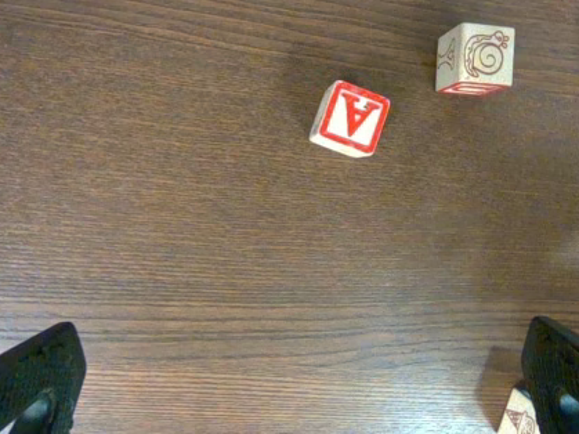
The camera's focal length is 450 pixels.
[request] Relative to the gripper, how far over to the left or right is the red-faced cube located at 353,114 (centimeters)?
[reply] 2.4 centimeters right
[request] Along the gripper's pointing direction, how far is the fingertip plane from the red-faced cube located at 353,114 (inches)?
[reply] 5.7 inches
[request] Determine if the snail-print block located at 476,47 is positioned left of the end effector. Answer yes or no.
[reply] no
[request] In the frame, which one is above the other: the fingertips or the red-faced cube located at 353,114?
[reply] the red-faced cube located at 353,114
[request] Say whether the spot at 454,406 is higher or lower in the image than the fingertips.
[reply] lower
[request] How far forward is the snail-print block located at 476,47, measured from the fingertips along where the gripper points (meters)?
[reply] 0.170 meters
